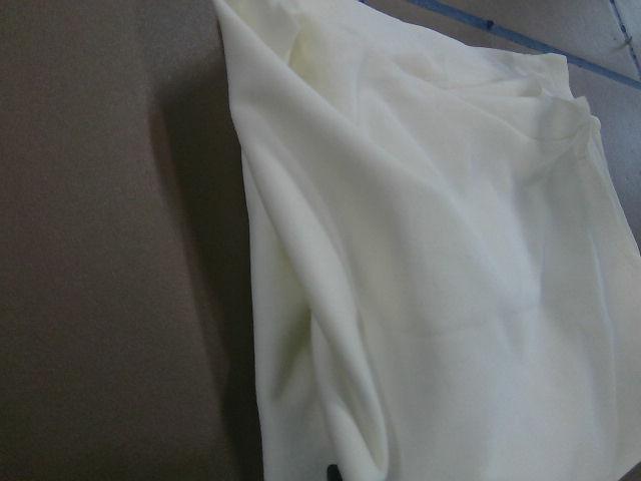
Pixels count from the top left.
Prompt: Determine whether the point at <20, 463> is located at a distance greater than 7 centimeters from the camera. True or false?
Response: True

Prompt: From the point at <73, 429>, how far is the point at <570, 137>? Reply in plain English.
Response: The Euclidean distance from the point at <73, 429> to the point at <570, 137> measures 32.3 centimeters.

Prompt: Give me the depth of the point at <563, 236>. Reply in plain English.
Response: Measured from the camera, the point at <563, 236> is 29.8 centimeters away.

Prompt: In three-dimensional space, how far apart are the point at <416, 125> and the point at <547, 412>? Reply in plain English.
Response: A straight line from the point at <416, 125> to the point at <547, 412> would be 16.2 centimeters long.

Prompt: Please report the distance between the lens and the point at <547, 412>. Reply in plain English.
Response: The camera's distance to the point at <547, 412> comes out to 24.0 centimeters.

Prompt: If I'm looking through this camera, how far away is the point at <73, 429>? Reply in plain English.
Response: In this image, the depth of the point at <73, 429> is roughly 13.2 centimeters.

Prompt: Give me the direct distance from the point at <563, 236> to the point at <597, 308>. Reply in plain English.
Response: A string stretched from the point at <563, 236> to the point at <597, 308> would measure 5.0 centimeters.

